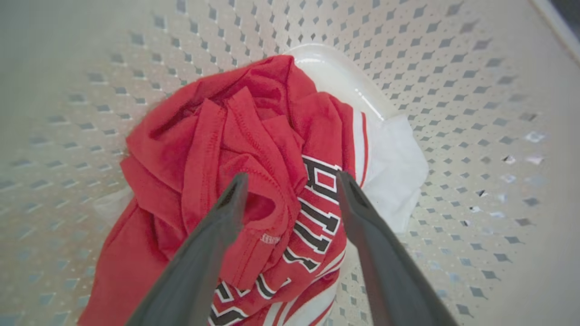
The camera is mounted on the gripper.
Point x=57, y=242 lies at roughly 13 centimetres from the camera.
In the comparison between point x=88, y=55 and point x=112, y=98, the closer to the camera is point x=88, y=55.
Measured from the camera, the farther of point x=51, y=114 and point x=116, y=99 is point x=116, y=99.
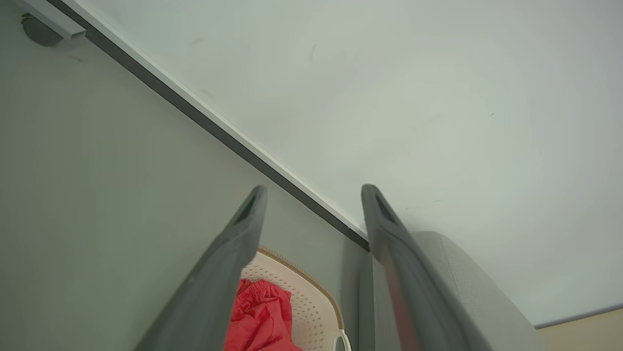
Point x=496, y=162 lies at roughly 65 centimetres from the camera.
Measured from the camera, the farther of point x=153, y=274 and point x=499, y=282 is point x=499, y=282.
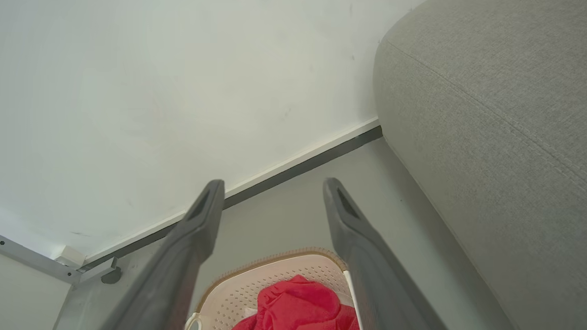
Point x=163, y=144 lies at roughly 64 centimetres from the camera.
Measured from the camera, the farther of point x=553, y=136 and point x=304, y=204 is point x=304, y=204.
